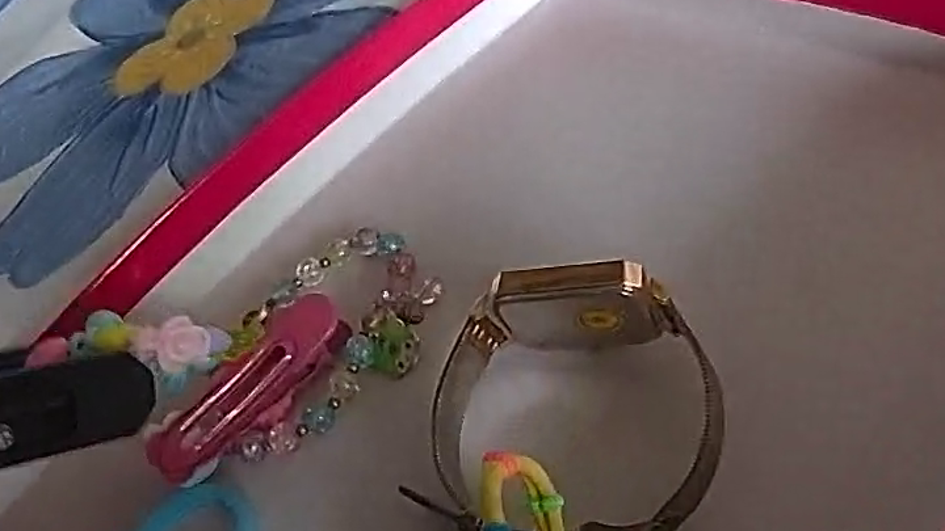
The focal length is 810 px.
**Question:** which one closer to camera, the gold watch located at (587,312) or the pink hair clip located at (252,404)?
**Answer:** The gold watch is closer to the camera.

